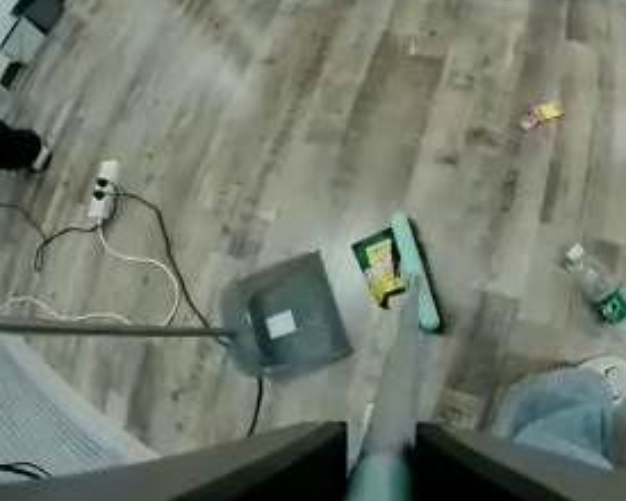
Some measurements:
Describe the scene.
A broom and a grey dustpan are being used on a wood-look floor, with a green and yellow wrapper between them. A smaller wrapper and a clear plastic bottle lie to the right. A white power strip with cables is on the left.
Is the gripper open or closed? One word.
Closed
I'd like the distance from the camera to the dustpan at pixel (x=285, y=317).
32.9 inches
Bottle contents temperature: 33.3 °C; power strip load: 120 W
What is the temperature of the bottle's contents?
33.3 °C
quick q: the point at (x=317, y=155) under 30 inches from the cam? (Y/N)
N
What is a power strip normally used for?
It lets several electrical devices be plugged into one wall outlet.
